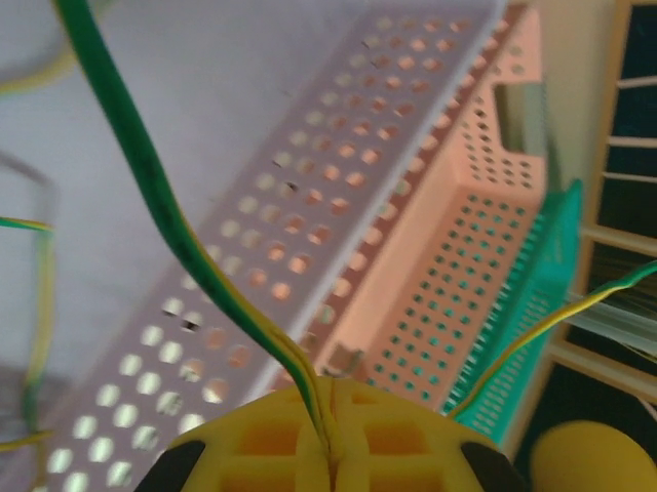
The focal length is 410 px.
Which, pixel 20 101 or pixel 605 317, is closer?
pixel 20 101

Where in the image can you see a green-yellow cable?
(155, 185)

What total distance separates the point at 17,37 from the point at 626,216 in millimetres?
575

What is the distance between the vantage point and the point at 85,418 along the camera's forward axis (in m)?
0.171

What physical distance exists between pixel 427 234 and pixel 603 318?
0.506 m

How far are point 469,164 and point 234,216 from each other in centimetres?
27.0

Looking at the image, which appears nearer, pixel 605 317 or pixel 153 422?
pixel 153 422

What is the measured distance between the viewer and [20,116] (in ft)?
0.446

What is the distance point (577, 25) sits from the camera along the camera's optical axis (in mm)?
315

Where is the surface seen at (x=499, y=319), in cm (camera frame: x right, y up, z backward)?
(15.0, -6.2, -35.1)

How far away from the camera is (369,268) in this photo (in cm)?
18.4

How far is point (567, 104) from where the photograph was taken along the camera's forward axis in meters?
0.383

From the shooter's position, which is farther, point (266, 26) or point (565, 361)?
point (565, 361)

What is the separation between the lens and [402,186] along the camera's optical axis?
203 millimetres

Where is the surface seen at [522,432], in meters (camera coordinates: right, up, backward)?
(0.340, -0.320, -0.700)

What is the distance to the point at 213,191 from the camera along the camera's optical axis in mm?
203

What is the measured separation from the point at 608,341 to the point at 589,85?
20.99 inches

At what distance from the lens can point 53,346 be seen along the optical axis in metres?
0.169
